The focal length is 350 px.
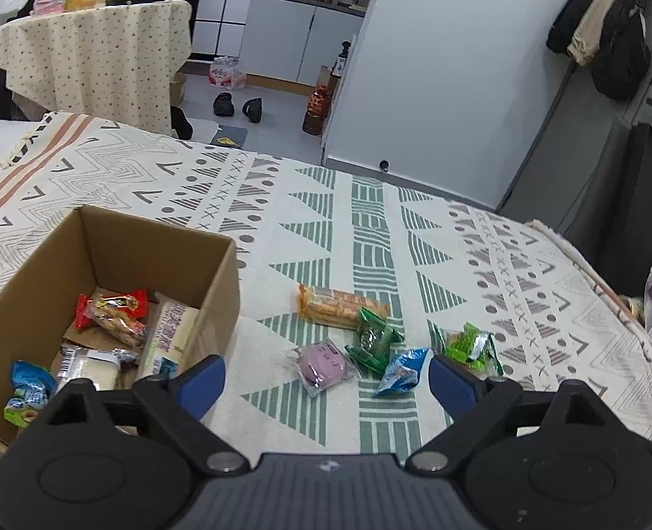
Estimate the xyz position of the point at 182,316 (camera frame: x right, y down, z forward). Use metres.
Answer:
(-0.112, 0.039, 0.254)

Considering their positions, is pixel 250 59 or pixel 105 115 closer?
pixel 105 115

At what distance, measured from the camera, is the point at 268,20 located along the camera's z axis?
6.693 ft

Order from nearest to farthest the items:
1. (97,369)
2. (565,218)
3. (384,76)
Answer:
(97,369)
(565,218)
(384,76)

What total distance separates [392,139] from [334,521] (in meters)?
1.586

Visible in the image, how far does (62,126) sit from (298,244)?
0.537 metres

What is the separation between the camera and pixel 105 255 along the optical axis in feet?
0.868

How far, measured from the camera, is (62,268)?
0.749ft

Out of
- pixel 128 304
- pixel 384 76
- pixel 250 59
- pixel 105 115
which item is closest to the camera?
pixel 128 304

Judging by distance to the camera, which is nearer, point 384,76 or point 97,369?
point 97,369

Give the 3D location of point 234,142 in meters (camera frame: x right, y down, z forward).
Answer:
(-0.434, -0.584, 1.561)

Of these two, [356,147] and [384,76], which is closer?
[384,76]

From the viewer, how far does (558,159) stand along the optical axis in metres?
1.191

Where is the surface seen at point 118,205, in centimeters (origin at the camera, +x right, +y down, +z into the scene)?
(-28.1, -8.2, 40.9)

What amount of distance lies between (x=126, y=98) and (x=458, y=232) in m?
0.767

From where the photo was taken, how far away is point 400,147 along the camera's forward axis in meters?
1.506

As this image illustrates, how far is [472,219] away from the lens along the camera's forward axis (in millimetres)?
586

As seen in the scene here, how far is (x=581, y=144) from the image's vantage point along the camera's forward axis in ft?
3.441

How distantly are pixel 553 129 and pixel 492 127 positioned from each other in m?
0.294

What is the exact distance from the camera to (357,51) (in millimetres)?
1261

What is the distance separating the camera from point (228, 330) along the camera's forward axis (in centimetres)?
25.2

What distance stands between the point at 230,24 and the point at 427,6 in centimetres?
212.1

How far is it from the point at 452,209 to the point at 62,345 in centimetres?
60.9
